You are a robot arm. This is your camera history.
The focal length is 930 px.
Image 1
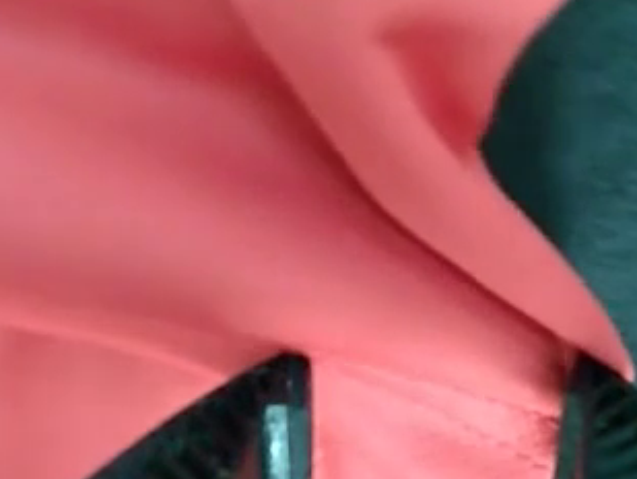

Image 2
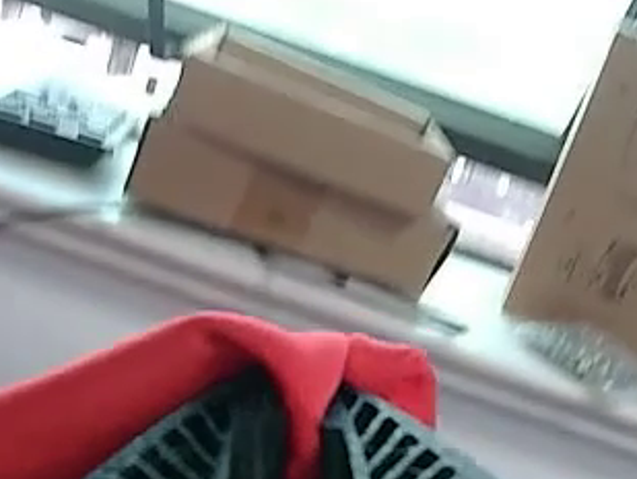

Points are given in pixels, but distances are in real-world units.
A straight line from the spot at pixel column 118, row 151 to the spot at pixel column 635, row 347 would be 34 centimeters long.
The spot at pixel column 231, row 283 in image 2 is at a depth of 51 centimeters.
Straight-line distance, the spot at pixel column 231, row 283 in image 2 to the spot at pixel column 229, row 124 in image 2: 9 centimeters.
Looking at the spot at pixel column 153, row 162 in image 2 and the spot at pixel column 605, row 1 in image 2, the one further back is the spot at pixel column 605, row 1 in image 2.
